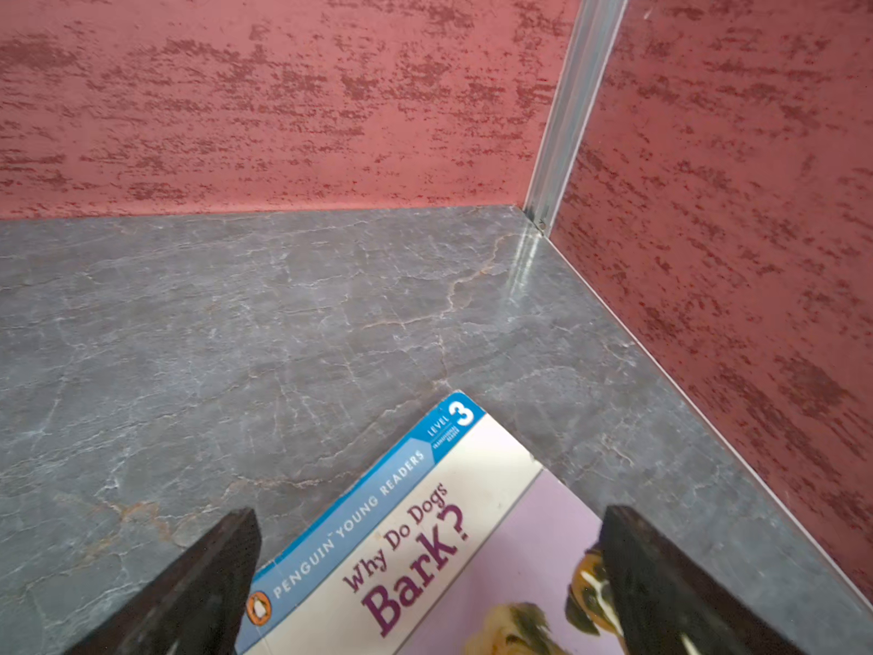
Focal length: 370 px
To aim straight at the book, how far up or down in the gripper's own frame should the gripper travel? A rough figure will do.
3 inches down.
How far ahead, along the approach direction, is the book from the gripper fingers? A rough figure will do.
2 inches.
